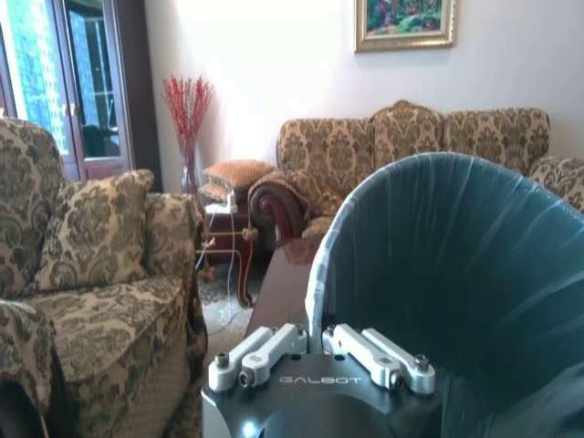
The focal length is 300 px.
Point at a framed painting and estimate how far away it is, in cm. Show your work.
Pixel: (388, 25)
Endpoints: (355, 26), (453, 26)
Size in pixels = 453 − 355 = 98 px
True size ≈ 79.9 cm
Depth = focal length × true size / size in pixels = 300 × 79.9 / 98 = 244.6 cm
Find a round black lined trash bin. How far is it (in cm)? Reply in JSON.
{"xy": [449, 253], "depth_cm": 26.0}
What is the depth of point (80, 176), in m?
2.374
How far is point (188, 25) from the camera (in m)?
2.568
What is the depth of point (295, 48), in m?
2.538
